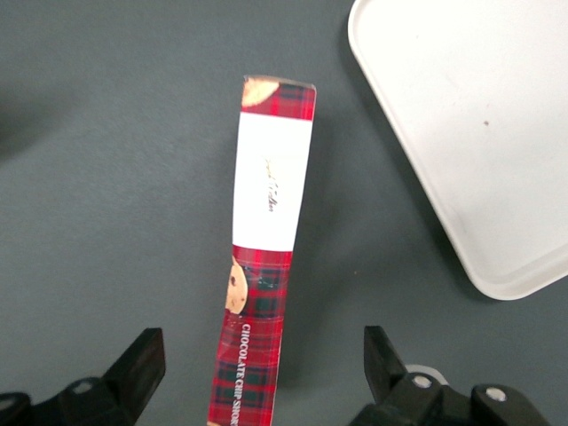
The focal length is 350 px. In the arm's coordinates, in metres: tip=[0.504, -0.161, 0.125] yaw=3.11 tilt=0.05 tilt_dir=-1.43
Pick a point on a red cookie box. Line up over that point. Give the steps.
Red cookie box: pixel (257, 319)
Spot straight below the gripper: (265, 304)
Error right in the picture ≈ -0.004 m
Error up in the picture ≈ -0.009 m
Picture right, in the arm's axes = (cos(yaw), sin(yaw)) = (cos(3.11), sin(3.11)) = (-1.000, 0.032)
Picture up, in the arm's axes = (-sin(yaw), cos(yaw)) = (-0.032, -1.000)
Move = error right · picture right + error up · picture up = -0.004 · (-1.000, 0.032) + (-0.009) · (-0.032, -1.000) = (0.004, 0.009) m
New position = tip + move = (0.504, -0.161) + (0.004, 0.009) = (0.508, -0.152) m
Length of the move = √(0.004² + 0.009²) = 0.010 m
Already lined up (within 0.02 m)? 0.010 < 0.02, so yes
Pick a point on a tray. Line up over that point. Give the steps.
Tray: pixel (471, 116)
Spot straight below the gripper: (265, 304)
Error right in the picture ≈ 0.155 m
Error up in the picture ≈ 0.116 m
Picture right, in the arm's axes = (cos(yaw), sin(yaw)) = (cos(3.11), sin(3.11)) = (-1.000, 0.032)
Picture up, in the arm's axes = (-sin(yaw), cos(yaw)) = (-0.032, -1.000)
Move = error right · picture right + error up · picture up = 0.155 · (-1.000, 0.032) + 0.116 · (-0.032, -1.000) = (-0.159, -0.111) m
New position = tip + move = (0.504, -0.161) + (-0.159, -0.111) = (0.345, -0.272) m
Length of the move = √((-0.159)² + (-0.111)²) = 0.194 m
Already lined up (within 0.02 m)? 0.194 ≥ 0.02, so no
